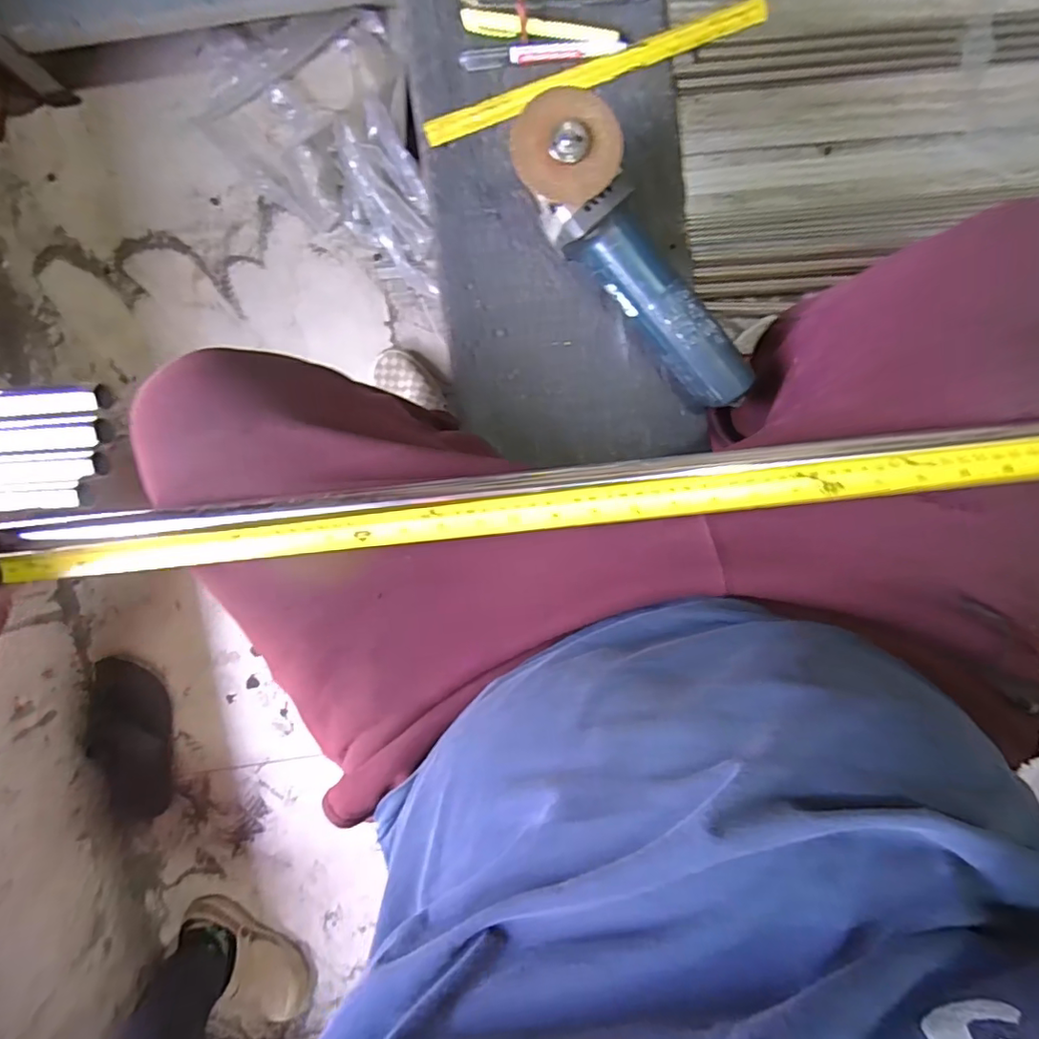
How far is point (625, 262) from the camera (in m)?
0.456
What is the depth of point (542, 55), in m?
0.504
